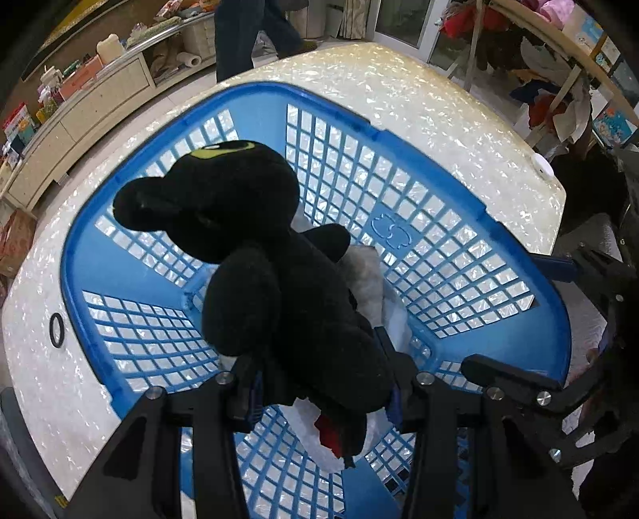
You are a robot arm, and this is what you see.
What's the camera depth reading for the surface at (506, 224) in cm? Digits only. 25.6
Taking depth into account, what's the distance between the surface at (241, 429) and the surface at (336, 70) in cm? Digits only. 50.7
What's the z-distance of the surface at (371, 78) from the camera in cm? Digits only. 33.9
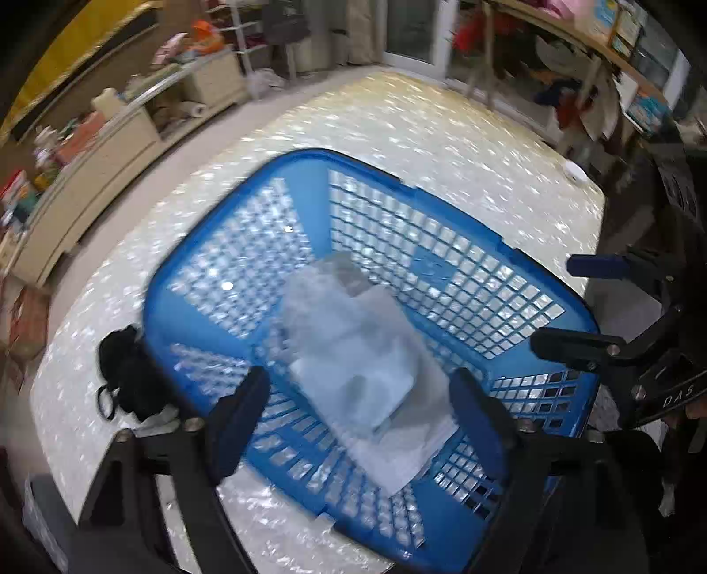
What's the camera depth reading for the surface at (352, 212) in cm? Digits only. 20.5
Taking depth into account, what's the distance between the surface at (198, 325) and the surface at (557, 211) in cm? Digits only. 48.6
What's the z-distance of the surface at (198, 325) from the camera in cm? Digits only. 17.2
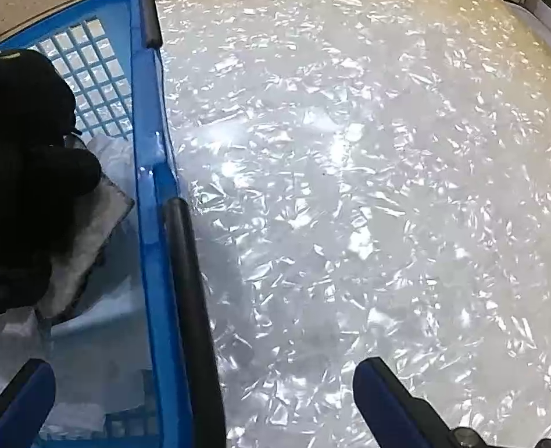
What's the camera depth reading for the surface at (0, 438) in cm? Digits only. 5.4
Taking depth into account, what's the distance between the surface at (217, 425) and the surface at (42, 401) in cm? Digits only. 5.7
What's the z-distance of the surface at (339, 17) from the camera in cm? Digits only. 40.7
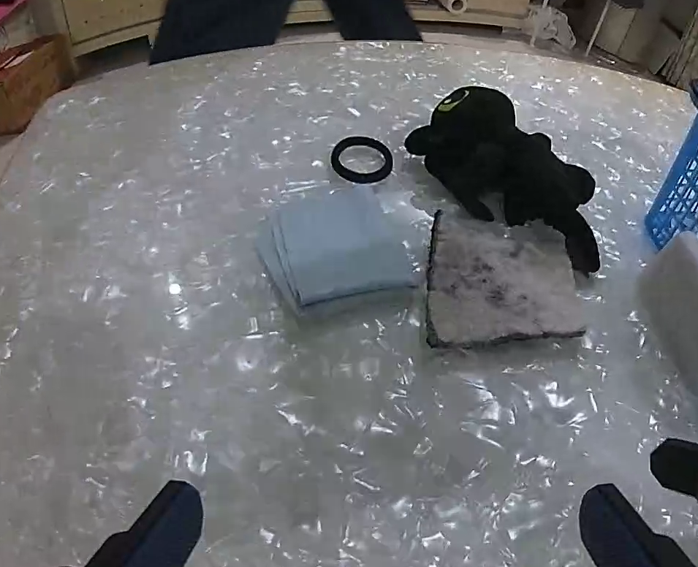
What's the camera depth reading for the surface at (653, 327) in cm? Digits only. 25.2
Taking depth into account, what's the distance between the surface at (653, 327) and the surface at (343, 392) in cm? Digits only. 21.3
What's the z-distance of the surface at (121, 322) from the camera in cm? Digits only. 23.7
